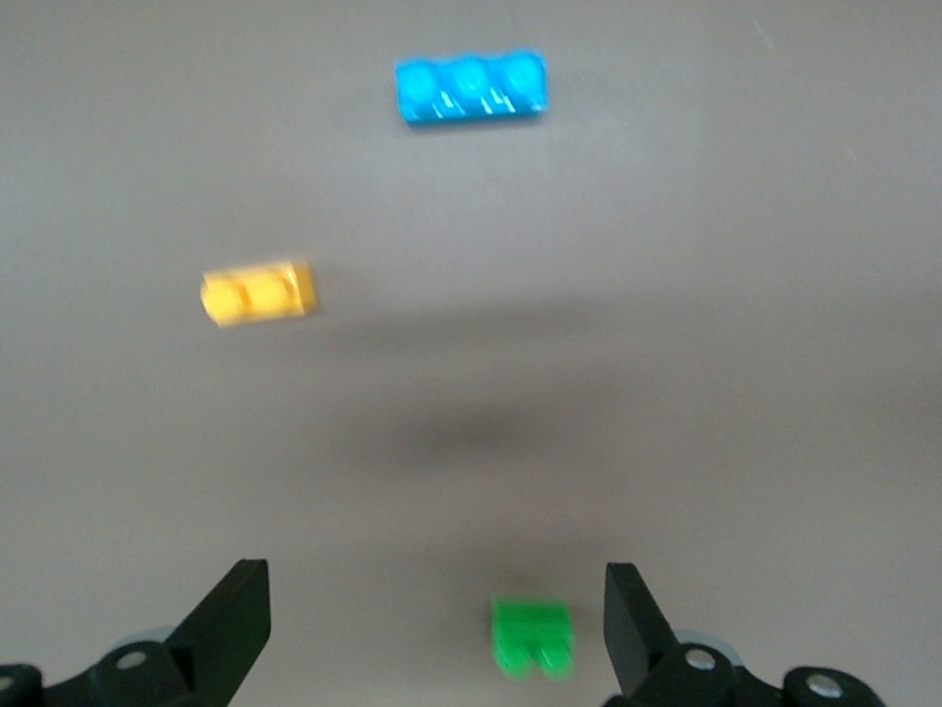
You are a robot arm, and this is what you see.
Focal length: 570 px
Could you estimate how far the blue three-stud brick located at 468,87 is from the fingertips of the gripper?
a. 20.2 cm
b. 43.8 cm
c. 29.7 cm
c

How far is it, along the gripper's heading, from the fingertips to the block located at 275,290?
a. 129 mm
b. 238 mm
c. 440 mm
b

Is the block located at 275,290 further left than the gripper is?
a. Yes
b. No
a

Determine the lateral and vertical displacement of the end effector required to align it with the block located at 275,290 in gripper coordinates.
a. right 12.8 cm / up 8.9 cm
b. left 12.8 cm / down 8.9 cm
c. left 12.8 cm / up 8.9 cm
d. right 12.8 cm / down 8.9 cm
c

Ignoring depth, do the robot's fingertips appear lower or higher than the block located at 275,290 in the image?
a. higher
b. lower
b

